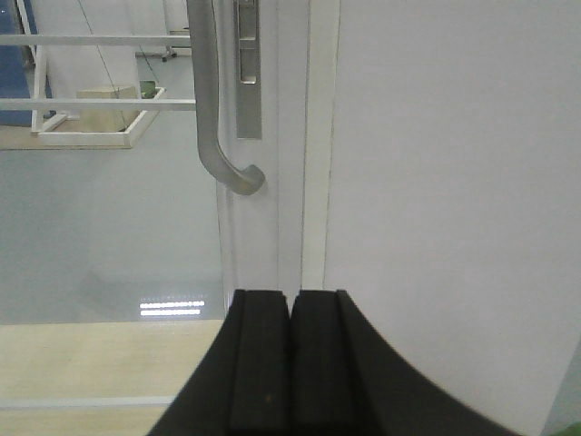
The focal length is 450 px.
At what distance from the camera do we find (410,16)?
462 millimetres

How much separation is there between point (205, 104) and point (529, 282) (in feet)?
1.654

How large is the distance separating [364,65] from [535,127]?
21.8 cm

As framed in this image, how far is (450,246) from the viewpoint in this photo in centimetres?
59.6

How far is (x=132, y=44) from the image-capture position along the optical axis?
0.505 m

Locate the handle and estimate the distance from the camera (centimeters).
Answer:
(211,127), 44.1 centimeters

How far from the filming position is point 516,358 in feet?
2.286

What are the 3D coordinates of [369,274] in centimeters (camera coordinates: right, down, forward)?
(11.0, 9.7, 60.9)

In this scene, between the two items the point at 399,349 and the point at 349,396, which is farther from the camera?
the point at 399,349

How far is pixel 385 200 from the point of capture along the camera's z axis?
558 millimetres

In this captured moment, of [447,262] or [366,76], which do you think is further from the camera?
[447,262]

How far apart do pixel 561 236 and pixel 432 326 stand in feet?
0.695

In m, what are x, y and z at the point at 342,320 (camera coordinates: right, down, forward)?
(0.012, 0.026, 0.100)

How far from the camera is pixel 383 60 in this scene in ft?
1.573

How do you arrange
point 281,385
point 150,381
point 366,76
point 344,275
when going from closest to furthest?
point 281,385, point 366,76, point 344,275, point 150,381

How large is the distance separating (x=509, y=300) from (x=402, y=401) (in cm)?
65.0

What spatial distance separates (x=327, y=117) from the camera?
499 mm

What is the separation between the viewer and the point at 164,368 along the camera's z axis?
3.885 ft
